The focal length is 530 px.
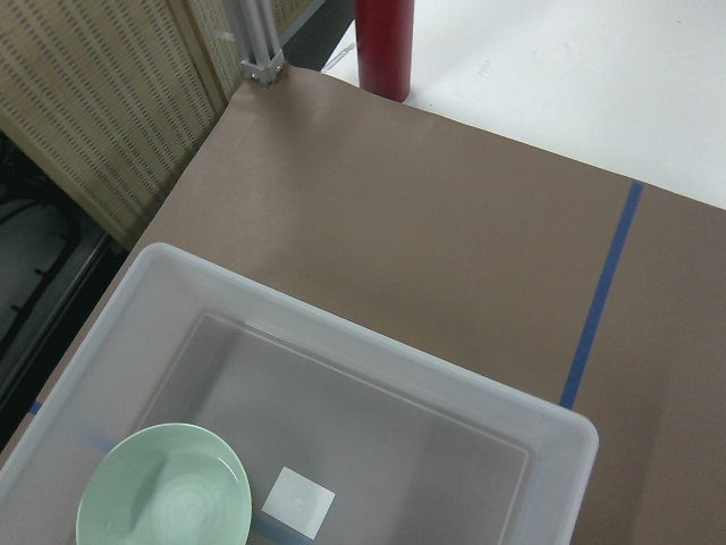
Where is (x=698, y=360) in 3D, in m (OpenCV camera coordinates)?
(0.262, 0.066, 0.412)

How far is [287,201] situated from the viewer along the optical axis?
0.50 meters

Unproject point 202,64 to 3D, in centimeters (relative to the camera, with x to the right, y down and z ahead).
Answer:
(-29.0, -38.1, 95.1)

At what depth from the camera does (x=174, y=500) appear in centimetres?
40.5

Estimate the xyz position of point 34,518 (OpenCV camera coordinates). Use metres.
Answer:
(-0.235, 0.173, 0.374)

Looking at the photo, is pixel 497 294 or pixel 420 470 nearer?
pixel 420 470

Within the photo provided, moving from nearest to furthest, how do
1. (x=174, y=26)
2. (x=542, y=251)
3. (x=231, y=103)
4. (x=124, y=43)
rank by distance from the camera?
(x=542, y=251) < (x=231, y=103) < (x=124, y=43) < (x=174, y=26)

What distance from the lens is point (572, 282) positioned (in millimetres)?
446

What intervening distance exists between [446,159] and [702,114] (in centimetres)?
28.0

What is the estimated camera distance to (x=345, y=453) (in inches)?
16.03

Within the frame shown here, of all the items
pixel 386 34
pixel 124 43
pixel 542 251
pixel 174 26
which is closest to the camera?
pixel 542 251

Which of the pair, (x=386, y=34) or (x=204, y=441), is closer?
(x=204, y=441)

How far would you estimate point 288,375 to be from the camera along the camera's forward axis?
43.5 centimetres

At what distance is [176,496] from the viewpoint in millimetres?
406

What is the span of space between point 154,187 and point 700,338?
2.981 feet

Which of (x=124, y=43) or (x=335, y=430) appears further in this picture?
(x=124, y=43)

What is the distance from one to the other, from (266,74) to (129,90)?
0.40 m

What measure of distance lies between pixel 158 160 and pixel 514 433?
826mm

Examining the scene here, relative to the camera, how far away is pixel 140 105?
2.845ft

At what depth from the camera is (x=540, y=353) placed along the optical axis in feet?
1.40

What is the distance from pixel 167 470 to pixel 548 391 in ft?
1.00

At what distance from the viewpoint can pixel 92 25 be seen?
721 mm

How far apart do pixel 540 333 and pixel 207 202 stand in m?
0.33
